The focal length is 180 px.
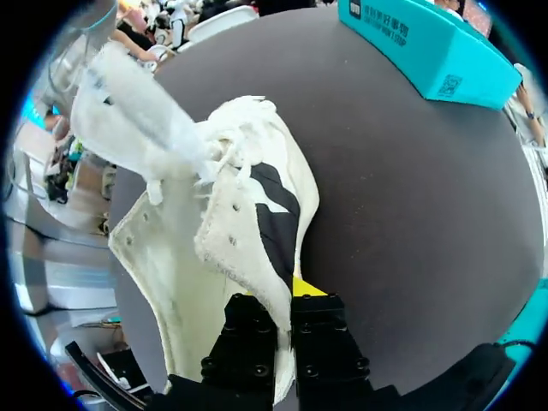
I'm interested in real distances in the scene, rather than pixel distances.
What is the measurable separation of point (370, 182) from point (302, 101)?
0.14m

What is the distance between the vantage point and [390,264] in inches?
5.68

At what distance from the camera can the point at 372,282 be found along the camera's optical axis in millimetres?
145

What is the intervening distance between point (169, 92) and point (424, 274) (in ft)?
1.90

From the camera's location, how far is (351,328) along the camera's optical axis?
0.455ft

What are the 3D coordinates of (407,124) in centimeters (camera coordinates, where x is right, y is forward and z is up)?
(14.8, 16.6, 10.6)

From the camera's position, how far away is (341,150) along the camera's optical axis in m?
0.18

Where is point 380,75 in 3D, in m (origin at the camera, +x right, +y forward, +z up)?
(0.144, 0.188, 0.205)

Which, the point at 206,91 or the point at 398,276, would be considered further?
the point at 206,91

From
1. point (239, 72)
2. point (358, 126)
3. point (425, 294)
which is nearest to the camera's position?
point (425, 294)

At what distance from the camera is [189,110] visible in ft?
0.83

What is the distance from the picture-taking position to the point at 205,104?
0.25 metres

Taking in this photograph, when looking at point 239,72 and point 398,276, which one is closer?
point 398,276

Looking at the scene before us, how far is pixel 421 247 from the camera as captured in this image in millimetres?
139

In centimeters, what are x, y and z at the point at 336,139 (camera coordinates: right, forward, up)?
(5.6, 18.1, 7.7)

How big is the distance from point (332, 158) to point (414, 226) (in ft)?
0.36

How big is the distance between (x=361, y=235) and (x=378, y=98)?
17.9 cm

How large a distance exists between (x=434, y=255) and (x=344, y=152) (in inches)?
5.72

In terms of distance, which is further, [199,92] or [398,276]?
[199,92]

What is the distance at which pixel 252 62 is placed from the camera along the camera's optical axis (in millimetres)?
251

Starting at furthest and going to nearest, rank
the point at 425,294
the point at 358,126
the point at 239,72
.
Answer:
the point at 239,72 > the point at 358,126 > the point at 425,294

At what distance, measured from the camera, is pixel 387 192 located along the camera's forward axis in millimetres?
158

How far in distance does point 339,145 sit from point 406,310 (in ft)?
0.61
